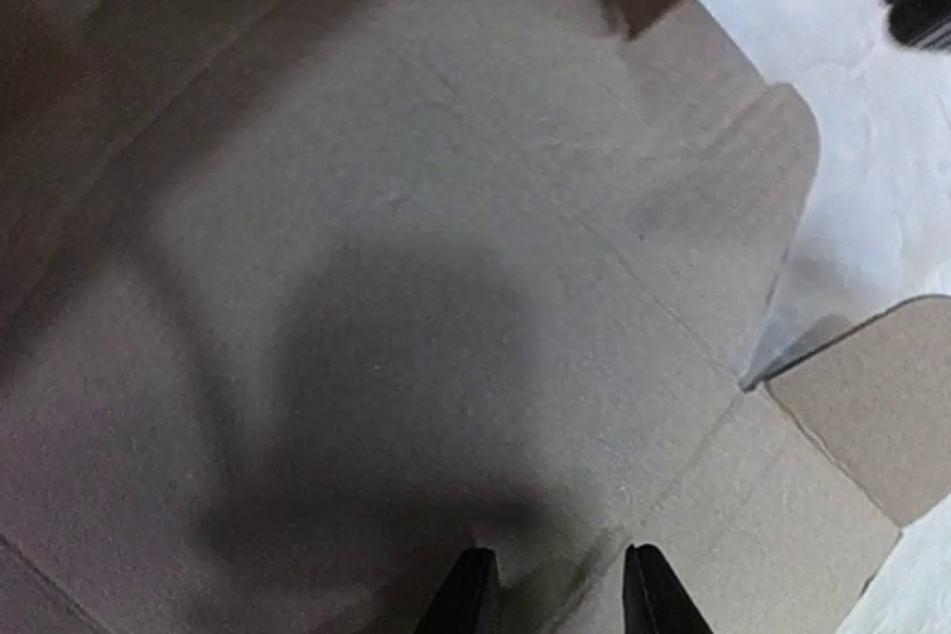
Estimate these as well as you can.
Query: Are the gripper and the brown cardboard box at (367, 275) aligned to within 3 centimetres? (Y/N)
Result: N
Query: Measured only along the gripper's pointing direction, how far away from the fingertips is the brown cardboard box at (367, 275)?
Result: 2 centimetres
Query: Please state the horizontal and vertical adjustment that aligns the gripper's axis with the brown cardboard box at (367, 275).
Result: 3 centimetres left; 4 centimetres up
